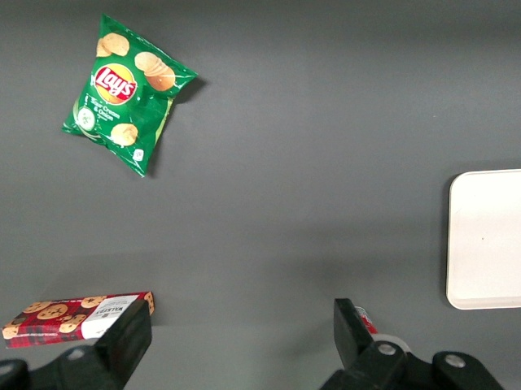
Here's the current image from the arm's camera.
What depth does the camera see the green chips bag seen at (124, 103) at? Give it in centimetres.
48.7 centimeters
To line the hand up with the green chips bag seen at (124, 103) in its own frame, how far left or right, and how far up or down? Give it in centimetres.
20.1 centimeters left, then 14.5 centimeters up
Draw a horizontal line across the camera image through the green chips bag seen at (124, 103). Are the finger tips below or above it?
below
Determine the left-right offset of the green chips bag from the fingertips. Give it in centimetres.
20.1 centimeters left
